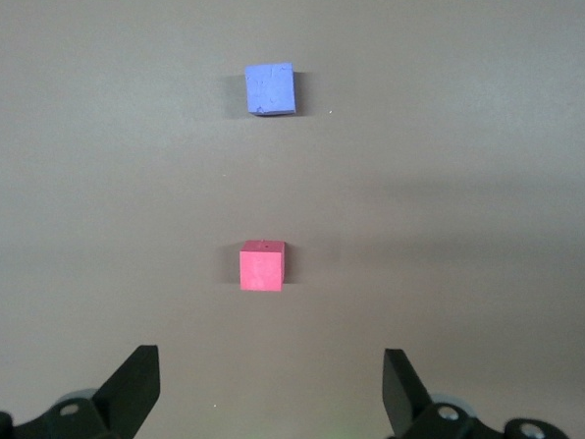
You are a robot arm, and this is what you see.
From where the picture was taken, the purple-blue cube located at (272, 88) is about 50 centimetres away.
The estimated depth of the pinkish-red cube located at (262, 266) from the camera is 55 centimetres.
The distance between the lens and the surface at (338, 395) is 65 centimetres.
